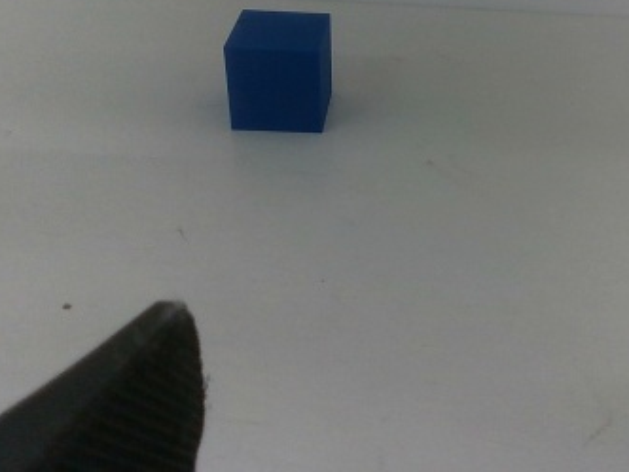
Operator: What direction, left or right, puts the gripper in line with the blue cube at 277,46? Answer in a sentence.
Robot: The lateral correction needed for the blue cube at 277,46 is to the left.
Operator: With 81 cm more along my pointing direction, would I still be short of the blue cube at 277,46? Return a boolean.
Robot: false
